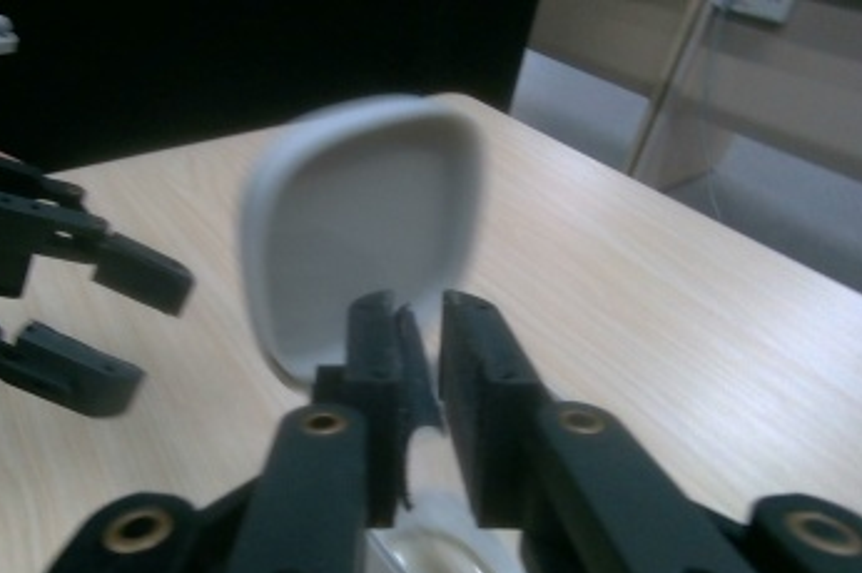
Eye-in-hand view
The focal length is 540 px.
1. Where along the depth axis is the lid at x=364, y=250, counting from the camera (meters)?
0.151
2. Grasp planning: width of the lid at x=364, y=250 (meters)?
0.074
